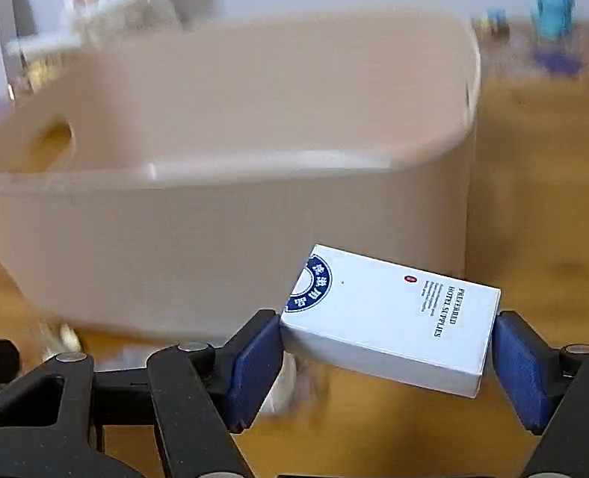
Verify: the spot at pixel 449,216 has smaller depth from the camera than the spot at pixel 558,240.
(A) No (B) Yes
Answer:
B
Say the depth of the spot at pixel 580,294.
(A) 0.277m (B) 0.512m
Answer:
A
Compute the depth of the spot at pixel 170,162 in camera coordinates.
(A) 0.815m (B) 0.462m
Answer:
B
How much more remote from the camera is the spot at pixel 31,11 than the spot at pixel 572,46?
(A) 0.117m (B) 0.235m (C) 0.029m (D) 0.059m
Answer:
B
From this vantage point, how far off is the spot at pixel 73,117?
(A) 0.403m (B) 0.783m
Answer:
A
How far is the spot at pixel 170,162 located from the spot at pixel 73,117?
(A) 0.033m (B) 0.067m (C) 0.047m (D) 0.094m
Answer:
D
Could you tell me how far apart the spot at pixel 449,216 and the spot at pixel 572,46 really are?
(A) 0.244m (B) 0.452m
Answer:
B
